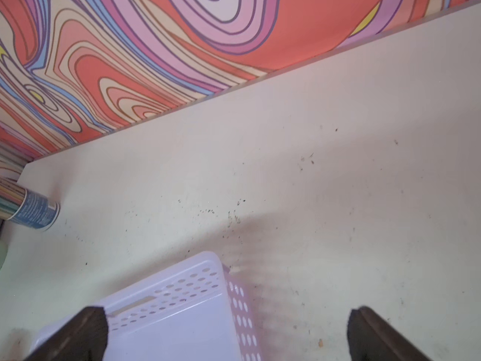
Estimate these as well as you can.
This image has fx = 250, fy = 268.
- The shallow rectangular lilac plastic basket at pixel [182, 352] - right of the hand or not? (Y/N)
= N
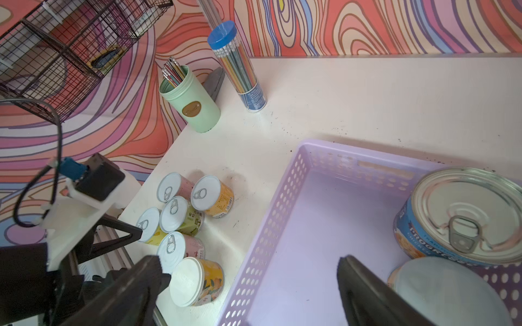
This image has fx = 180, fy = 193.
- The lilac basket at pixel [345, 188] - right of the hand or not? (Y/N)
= Y
